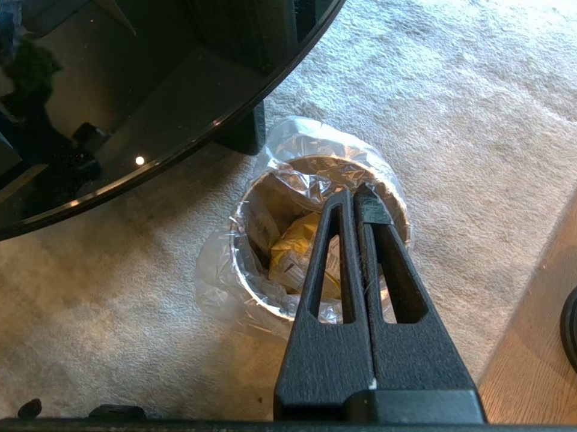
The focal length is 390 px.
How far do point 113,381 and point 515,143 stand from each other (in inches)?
34.12

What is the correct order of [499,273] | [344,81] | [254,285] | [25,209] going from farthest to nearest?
[344,81]
[499,273]
[254,285]
[25,209]

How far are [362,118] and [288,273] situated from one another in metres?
0.448

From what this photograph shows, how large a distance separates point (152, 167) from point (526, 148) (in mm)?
711

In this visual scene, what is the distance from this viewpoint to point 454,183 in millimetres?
714

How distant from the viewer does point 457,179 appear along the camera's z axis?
2.352 ft

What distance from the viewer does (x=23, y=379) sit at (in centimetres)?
69.5

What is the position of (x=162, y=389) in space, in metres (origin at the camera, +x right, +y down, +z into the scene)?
(-0.214, 0.297, 0.669)

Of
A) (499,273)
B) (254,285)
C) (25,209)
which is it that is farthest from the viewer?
(499,273)

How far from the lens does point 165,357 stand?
68.3 cm

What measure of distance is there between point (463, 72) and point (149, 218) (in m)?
0.717

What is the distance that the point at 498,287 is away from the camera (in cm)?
64.5

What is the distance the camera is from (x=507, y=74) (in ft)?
2.539

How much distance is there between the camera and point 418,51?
814 millimetres

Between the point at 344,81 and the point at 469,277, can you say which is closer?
the point at 469,277

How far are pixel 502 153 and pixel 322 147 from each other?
487mm

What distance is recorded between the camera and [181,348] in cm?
68.6

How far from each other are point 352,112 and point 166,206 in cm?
42.0

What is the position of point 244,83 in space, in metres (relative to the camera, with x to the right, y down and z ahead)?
(-0.038, -0.119, 0.344)

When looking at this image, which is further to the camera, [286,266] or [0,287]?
[0,287]

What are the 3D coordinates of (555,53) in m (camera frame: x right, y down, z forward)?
(0.581, -0.355, 0.772)

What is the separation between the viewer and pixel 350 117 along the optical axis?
78.4 centimetres

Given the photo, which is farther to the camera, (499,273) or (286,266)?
(499,273)
